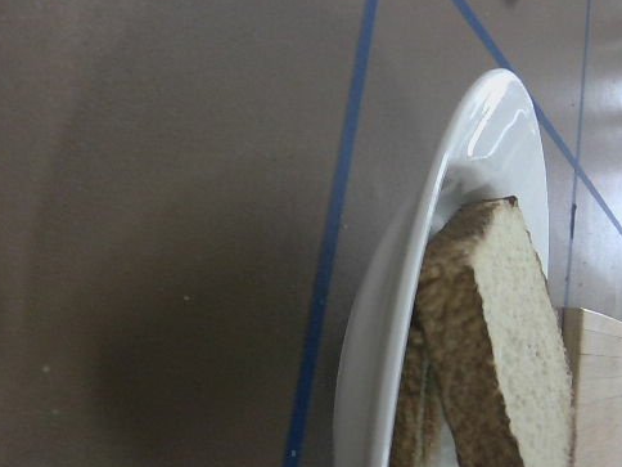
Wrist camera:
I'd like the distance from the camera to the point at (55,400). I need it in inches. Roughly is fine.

6

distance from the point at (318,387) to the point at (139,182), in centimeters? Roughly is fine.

12

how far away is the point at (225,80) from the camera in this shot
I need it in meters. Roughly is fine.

0.20

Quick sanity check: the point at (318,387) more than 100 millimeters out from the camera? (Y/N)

Y.

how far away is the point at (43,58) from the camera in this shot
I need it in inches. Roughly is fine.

6

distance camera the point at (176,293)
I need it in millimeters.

185

